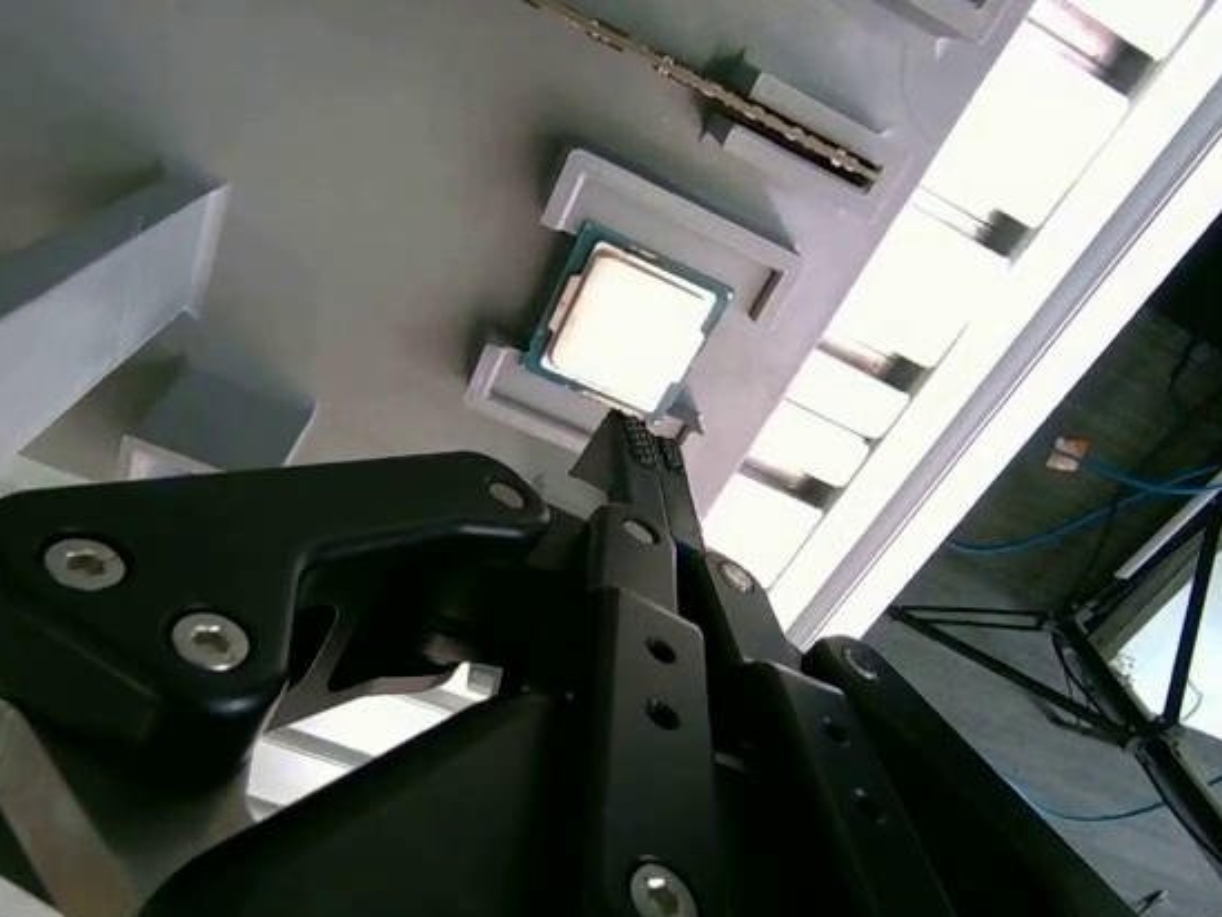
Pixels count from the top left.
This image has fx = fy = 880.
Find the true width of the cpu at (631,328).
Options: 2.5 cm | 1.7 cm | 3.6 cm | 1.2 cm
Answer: 3.6 cm
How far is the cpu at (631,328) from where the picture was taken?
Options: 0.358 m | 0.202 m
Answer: 0.202 m
